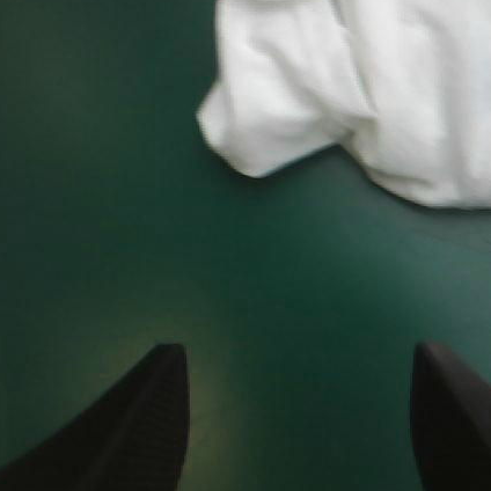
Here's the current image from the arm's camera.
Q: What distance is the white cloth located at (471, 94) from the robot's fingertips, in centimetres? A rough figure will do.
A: 22 cm.
